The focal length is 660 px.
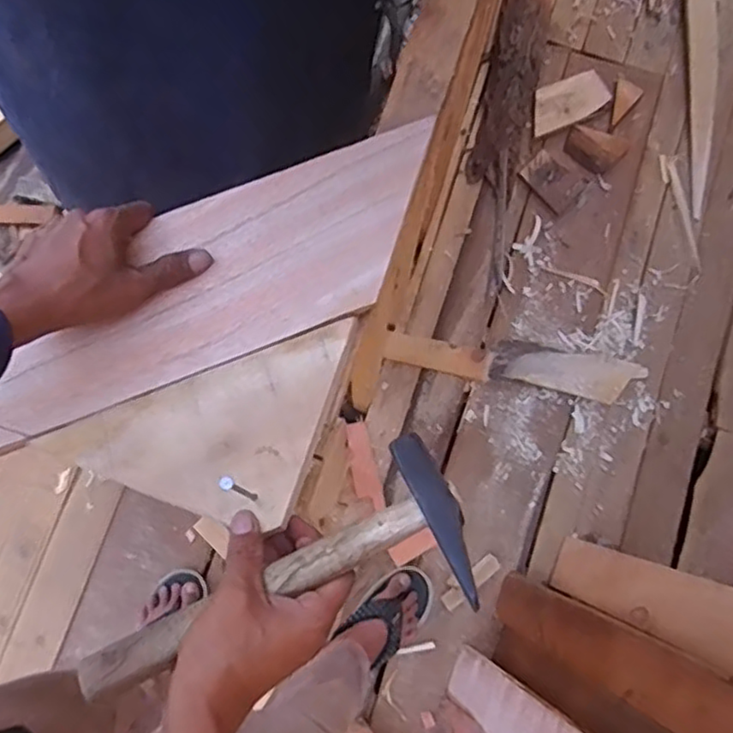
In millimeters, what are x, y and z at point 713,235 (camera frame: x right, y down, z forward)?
(687, -258, 1307)

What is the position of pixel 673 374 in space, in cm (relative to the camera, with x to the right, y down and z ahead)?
(58.4, 1.5, 125.8)

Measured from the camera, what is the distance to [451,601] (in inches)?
45.48

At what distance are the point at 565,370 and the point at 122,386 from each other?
3.109 feet

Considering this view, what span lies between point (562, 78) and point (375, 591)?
3.524ft

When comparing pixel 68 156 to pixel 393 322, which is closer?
pixel 68 156

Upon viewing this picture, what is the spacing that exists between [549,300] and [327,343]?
892mm

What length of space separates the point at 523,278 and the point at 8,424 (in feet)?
3.293

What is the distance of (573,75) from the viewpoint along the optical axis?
1351 millimetres

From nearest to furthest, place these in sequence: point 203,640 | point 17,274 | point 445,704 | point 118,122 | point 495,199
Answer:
point 203,640 → point 17,274 → point 118,122 → point 445,704 → point 495,199

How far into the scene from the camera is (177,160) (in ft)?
2.296

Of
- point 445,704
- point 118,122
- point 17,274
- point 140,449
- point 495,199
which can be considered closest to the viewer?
point 17,274

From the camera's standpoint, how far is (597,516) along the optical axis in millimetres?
1193

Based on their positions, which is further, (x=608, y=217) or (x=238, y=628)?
(x=608, y=217)

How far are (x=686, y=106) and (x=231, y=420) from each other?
1.295m

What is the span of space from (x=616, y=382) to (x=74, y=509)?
3.332 ft

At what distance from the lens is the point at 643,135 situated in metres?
1.330

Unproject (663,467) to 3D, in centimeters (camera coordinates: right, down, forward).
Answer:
(55.2, 18.7, 123.0)

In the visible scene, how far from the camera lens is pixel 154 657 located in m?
0.400

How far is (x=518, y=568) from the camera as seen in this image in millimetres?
1187

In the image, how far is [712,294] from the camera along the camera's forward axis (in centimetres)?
128.1

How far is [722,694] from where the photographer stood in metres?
0.652

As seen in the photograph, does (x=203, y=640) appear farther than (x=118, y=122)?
No
